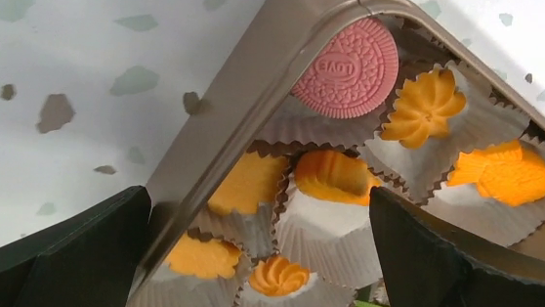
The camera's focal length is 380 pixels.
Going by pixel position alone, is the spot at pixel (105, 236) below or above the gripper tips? below
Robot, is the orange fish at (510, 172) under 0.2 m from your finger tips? yes
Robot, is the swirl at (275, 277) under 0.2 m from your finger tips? yes
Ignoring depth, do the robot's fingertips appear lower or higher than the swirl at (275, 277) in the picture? higher
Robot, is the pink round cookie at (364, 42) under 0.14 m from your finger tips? yes
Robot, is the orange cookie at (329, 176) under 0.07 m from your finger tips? yes
